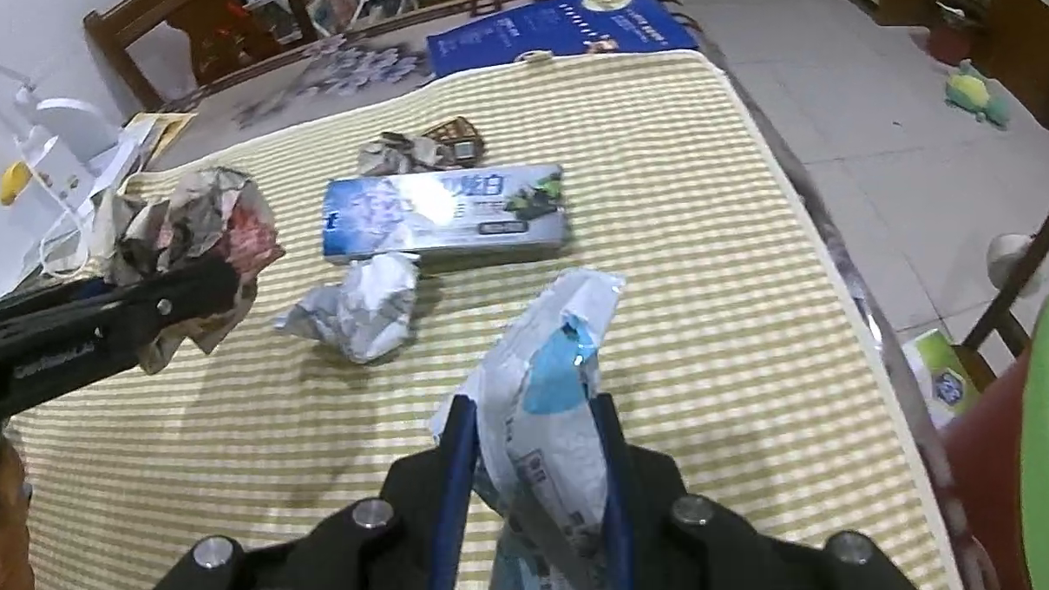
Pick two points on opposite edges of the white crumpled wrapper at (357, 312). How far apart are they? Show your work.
Actual size ≈ 5.0 cm
Edges: (339, 283), (385, 356)
Size in pixels = √((385 − 339)² + (356 − 283)²) = 86 px
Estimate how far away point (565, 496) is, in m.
0.098
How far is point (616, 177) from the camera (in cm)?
37.5
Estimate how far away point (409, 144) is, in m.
0.347
